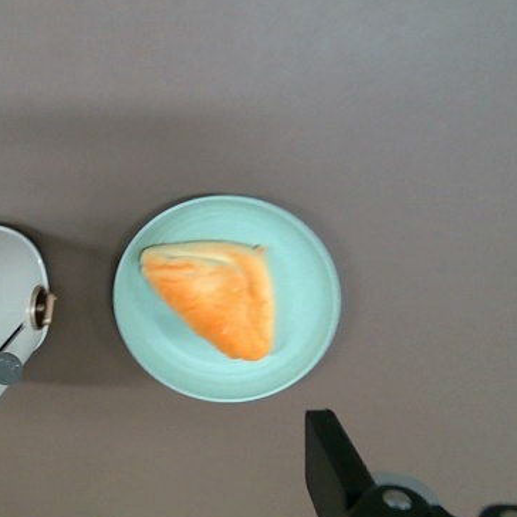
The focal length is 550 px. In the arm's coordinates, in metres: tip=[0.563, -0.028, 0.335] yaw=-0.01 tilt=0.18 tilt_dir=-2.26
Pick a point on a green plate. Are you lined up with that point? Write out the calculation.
Green plate: pixel (164, 344)
Going straight down, the gripper lands at: (217, 179)
Offset right in the picture ≈ -0.051 m
Offset up in the picture ≈ -0.158 m
Picture right, in the arm's axes = (cos(yaw), sin(yaw)) = (cos(-0.01), sin(-0.01)) = (1.000, -0.010)
Picture up, in the arm's axes = (-sin(yaw), cos(yaw)) = (0.010, 1.000)
Move = offset right * picture right + offset up * picture up = -0.051 * (1.000, -0.010) + (-0.158) * (0.010, 1.000) = (-0.053, -0.157) m
New position = tip + move = (0.563, -0.028) + (-0.053, -0.157) = (0.510, -0.185) m
Distance to move = sqrt((-0.053)^2 + (-0.157)^2) = 0.166 m
Lined up (within 0.02 m)? 0.166 >= 0.02, so no
